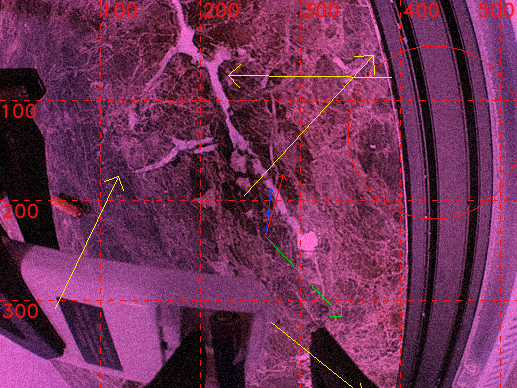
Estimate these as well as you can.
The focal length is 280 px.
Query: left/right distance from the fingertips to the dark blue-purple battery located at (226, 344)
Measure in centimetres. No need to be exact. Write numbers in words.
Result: left by one centimetre
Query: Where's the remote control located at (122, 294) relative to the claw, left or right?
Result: left
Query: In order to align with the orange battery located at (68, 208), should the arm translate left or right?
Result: left
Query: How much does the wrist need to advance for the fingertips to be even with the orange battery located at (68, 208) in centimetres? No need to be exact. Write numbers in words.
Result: thirteen centimetres
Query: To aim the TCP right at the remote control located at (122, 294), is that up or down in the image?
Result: up
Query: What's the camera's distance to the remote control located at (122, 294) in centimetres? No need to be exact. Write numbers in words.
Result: seven centimetres
